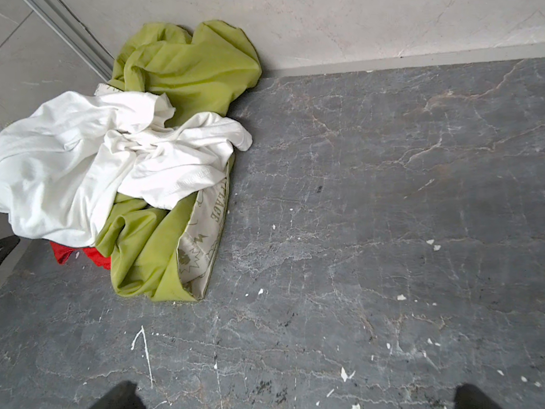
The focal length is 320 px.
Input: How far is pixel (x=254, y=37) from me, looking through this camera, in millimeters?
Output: It's roughly 503 millimeters from the lens.
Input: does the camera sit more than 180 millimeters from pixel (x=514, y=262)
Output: Yes
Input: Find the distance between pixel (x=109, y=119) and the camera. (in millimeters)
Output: 437 millimeters from the camera.
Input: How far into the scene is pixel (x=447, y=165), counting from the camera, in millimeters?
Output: It's roughly 297 millimeters from the lens.
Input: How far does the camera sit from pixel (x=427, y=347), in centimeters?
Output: That's 23.5 centimeters.
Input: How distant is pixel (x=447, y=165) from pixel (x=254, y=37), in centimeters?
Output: 35.0 centimeters or so.
